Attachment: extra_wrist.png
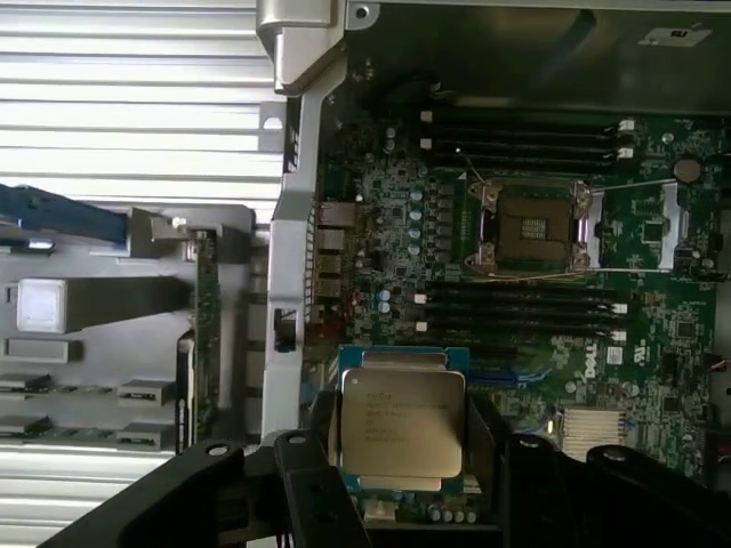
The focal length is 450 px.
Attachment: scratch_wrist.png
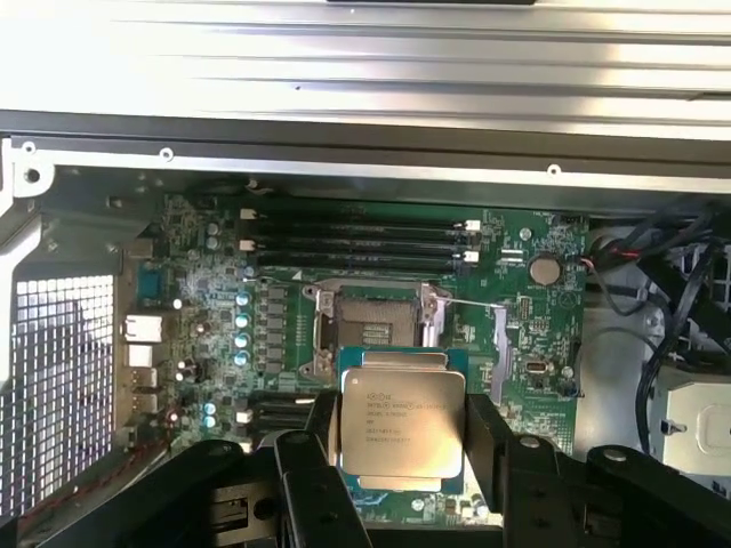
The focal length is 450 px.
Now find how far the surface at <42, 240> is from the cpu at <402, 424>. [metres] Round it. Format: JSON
{"estimate_m": 0.16}
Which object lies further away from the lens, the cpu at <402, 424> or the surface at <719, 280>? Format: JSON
{"estimate": "surface at <719, 280>"}
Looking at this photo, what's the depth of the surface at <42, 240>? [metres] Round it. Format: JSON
{"estimate_m": 0.18}
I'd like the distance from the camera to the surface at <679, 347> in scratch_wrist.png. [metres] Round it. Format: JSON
{"estimate_m": 0.28}
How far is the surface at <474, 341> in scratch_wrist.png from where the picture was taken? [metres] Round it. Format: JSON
{"estimate_m": 0.31}
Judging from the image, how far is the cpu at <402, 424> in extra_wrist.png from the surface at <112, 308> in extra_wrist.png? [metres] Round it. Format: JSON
{"estimate_m": 0.23}
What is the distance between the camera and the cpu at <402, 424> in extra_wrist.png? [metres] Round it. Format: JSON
{"estimate_m": 0.14}
